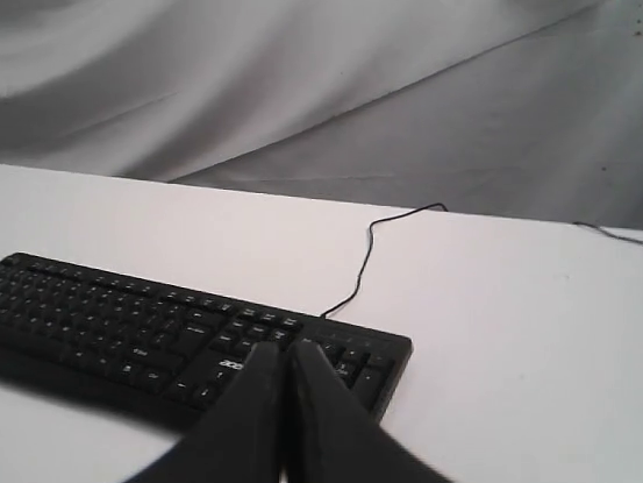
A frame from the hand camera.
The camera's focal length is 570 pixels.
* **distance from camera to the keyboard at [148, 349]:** 444 millimetres.
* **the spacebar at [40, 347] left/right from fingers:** Left by 186 millimetres.
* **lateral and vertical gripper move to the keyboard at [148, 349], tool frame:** Left by 99 millimetres; down by 151 millimetres.
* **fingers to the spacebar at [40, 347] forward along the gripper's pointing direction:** 301 millimetres.
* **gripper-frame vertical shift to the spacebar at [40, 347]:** Down by 154 millimetres.
